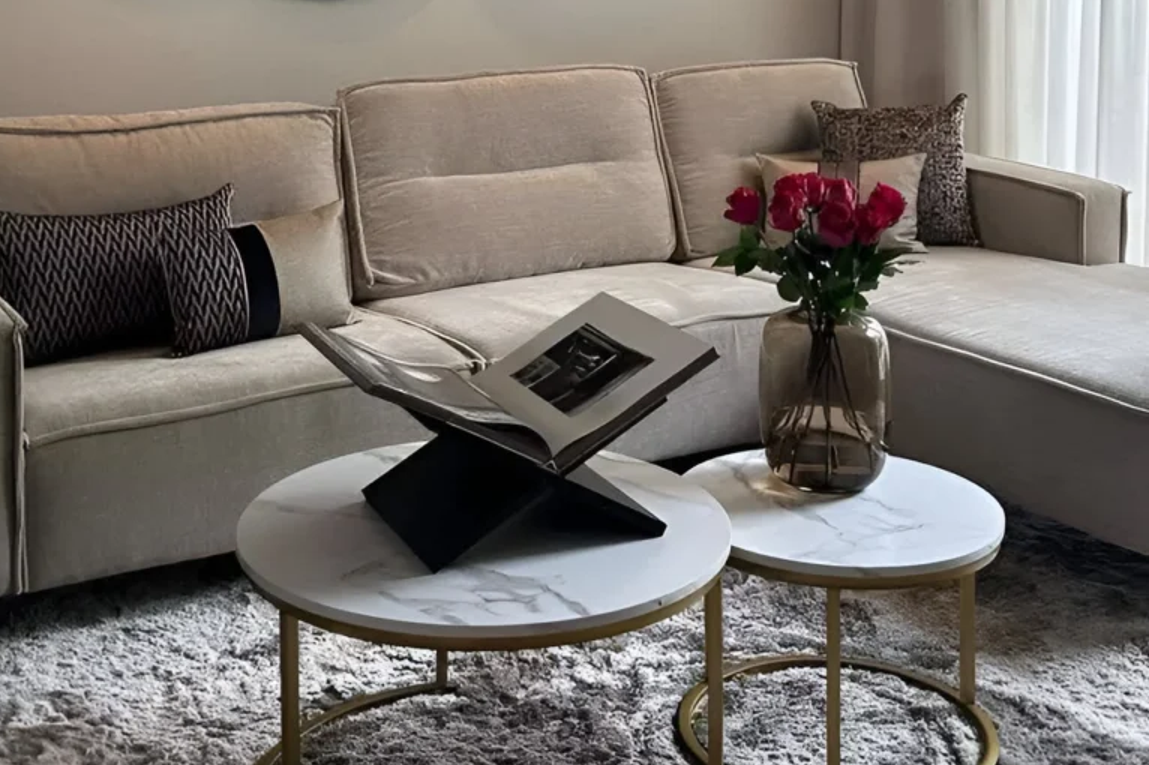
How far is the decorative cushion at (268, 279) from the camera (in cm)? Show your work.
Endpoints: (167, 295), (344, 260)
True size: about 34.9 cm
Apparent size = sqrt((344 - 167)^2 + (295 - 260)^2) = 180 px
Focal length: about 1660 px
Depth = focal length * true size / apparent size = 1660 * 34.9 / 180 = 321.9 cm
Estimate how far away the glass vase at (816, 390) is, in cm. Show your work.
Endpoints: (807, 314), (807, 492)
True size: about 26.3 cm
Apparent size = 492 - 314 = 178 px
Depth = focal length * true size / apparent size = 1660 * 26.3 / 178 = 245.3 cm
